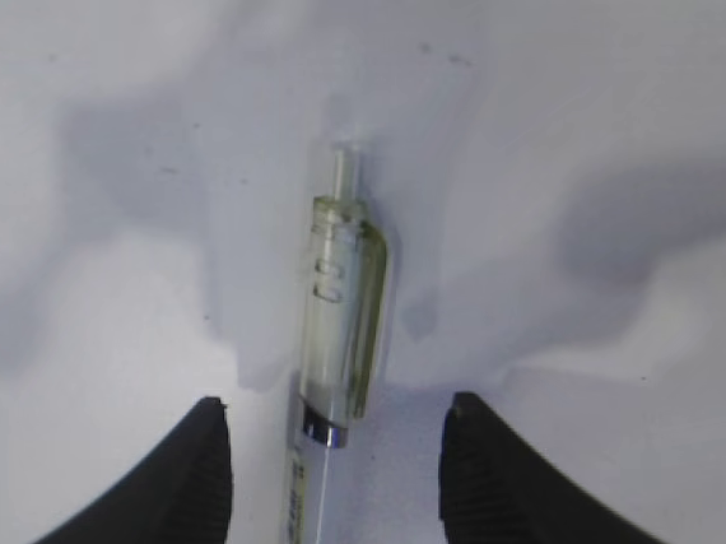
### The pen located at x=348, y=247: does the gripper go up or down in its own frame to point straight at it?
up

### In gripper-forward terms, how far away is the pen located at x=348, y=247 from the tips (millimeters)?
14 mm

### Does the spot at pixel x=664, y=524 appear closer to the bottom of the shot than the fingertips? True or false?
true

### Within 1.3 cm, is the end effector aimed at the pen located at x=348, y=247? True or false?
false

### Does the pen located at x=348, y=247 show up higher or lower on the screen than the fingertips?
higher

